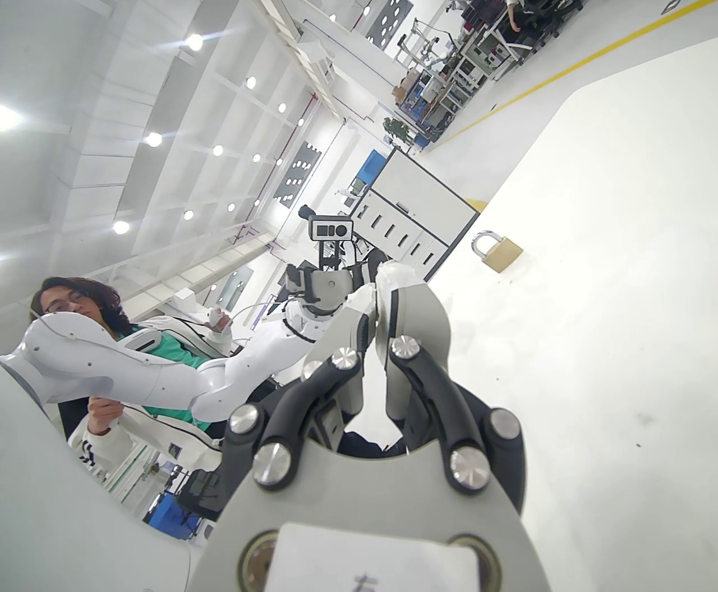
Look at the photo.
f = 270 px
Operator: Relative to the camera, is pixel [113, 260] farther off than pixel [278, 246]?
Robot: no
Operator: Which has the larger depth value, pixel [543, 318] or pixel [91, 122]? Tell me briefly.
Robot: Pixel [91, 122].
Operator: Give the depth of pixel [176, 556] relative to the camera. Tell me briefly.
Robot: Estimated at 1.1 feet.
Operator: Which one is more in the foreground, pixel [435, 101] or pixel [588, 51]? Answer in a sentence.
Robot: I'd say pixel [588, 51].
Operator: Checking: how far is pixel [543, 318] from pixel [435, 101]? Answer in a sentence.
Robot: That's roughly 22.0 feet.
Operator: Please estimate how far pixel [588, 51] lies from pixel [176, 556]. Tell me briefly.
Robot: Looks like 13.0 feet.
